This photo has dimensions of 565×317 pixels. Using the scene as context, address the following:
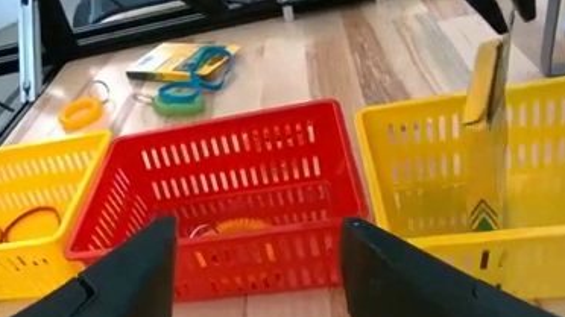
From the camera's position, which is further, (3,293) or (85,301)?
(3,293)

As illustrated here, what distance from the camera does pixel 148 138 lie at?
1.050 feet

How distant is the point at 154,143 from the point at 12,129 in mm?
275

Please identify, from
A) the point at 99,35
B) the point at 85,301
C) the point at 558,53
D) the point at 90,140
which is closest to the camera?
the point at 85,301

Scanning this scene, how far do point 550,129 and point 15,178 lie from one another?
356mm

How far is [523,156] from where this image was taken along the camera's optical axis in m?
0.307

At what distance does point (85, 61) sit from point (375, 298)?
62.2cm

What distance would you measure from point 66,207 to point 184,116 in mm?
143

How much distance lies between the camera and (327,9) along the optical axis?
1.963 ft

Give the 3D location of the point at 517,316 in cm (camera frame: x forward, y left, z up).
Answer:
(6.8, -2.9, -2.0)

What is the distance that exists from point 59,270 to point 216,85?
25.9 centimetres

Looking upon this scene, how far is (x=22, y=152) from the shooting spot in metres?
0.341

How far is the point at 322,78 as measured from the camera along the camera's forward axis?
0.463 meters

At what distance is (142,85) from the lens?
525mm

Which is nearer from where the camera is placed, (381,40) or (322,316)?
(322,316)

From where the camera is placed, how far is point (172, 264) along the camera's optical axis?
92 millimetres

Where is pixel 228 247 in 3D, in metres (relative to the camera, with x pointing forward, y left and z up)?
(0.238, 0.027, -0.043)

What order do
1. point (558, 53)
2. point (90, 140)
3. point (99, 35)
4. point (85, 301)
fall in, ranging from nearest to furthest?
point (85, 301) < point (90, 140) < point (558, 53) < point (99, 35)

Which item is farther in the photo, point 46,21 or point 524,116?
point 46,21

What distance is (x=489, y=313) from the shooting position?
2.68 inches

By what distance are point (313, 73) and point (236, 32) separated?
16.7 cm

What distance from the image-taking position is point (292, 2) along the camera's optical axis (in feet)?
1.930

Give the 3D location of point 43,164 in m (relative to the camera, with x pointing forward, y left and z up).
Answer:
(0.345, 0.178, -0.004)
